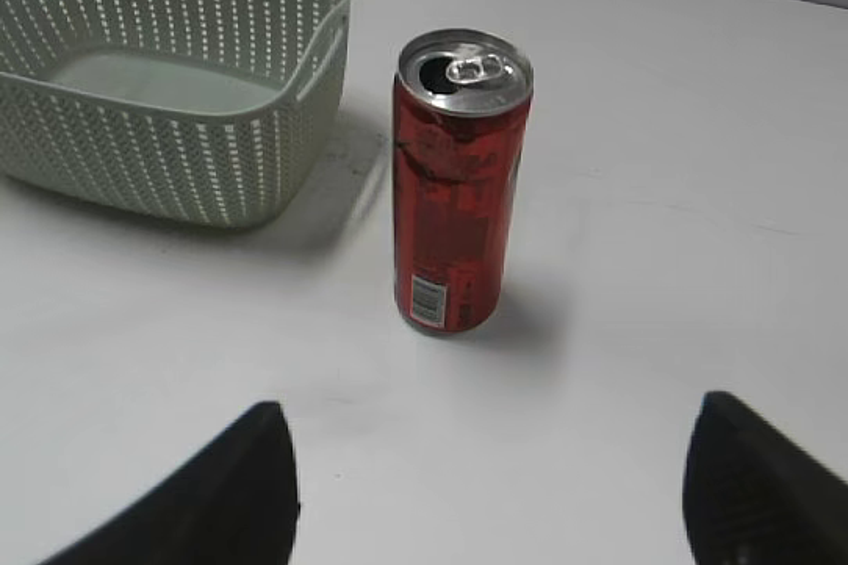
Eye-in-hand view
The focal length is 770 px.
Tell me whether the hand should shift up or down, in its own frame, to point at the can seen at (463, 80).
up
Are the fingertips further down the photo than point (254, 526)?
No.
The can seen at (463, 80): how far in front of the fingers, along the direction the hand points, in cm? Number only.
20.8
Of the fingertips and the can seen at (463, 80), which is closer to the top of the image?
The can seen at (463, 80).
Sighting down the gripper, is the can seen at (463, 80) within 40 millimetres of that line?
Yes.
